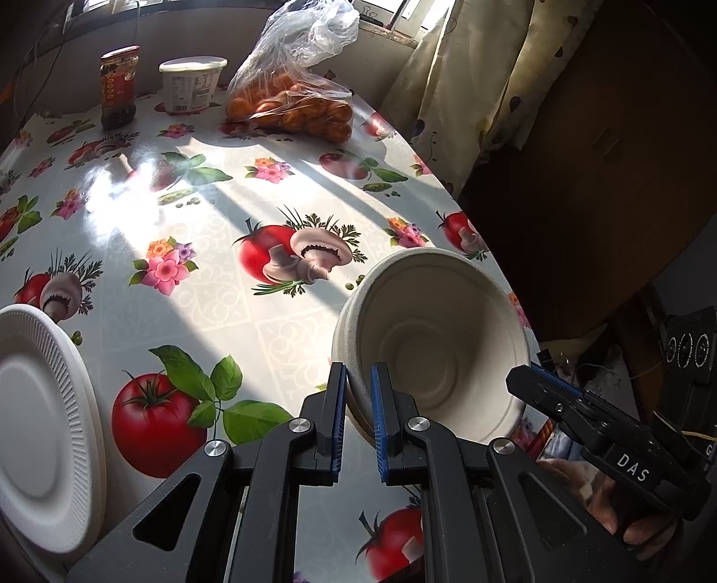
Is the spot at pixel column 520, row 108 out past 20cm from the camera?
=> Yes
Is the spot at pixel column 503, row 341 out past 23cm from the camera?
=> No
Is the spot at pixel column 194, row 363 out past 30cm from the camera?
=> No
